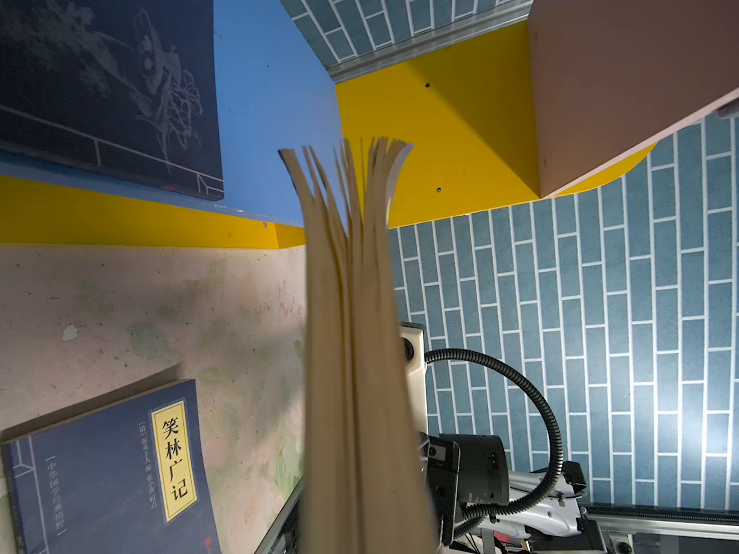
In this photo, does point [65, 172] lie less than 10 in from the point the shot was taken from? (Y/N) Y
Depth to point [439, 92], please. 435 mm from the camera.
